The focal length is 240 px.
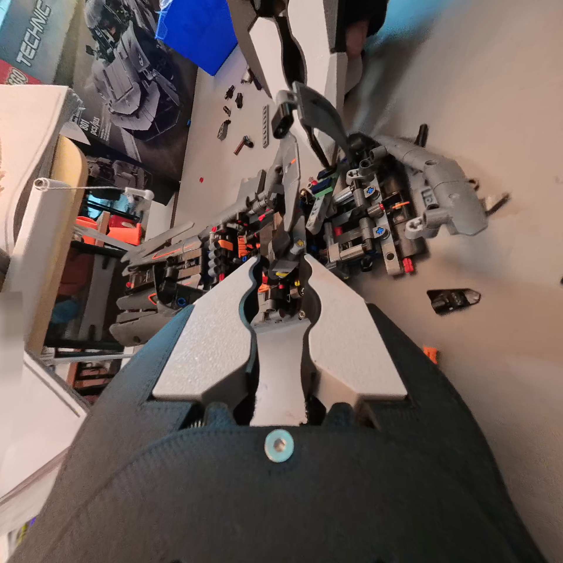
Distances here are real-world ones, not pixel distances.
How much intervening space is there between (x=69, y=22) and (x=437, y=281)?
25.13 inches

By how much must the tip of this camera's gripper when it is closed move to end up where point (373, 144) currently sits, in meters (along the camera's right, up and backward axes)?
(0.064, 0.081, -0.014)

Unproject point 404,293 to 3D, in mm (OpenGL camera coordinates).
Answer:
(79, -8, -152)

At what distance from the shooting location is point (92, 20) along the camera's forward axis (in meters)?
0.398

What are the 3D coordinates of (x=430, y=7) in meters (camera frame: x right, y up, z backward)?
(0.111, 0.204, -0.176)

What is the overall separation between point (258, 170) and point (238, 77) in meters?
0.219

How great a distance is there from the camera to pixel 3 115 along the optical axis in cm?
25.5

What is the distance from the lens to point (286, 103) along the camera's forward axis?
12.3cm

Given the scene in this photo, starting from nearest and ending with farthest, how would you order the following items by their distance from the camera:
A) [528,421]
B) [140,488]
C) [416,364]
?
1. [140,488]
2. [416,364]
3. [528,421]

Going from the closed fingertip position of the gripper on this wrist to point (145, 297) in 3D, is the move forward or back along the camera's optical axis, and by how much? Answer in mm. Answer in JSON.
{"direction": "forward", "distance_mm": 77}

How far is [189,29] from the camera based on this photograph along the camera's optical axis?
38.8 cm

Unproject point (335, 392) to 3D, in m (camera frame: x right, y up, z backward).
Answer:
(0.015, -0.031, -0.066)

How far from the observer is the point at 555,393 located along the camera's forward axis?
0.103m

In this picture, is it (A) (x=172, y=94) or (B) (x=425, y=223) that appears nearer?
(B) (x=425, y=223)

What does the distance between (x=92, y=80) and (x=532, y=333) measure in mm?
623

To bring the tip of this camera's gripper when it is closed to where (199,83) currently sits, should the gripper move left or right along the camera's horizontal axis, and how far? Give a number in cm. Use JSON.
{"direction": "left", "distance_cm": 18.2}

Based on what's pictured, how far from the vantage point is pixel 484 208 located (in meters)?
0.129

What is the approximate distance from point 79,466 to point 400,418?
0.235 ft

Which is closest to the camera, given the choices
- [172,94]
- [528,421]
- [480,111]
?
[528,421]

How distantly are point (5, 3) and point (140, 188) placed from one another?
26.4 cm

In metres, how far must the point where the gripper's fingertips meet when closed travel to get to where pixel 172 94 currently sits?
0.556

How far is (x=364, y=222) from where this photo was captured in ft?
0.518

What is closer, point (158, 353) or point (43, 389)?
point (158, 353)

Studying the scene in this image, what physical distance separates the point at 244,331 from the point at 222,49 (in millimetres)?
555

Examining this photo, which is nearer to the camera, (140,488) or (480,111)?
(140,488)

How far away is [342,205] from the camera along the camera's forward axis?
177 millimetres

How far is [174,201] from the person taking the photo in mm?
490
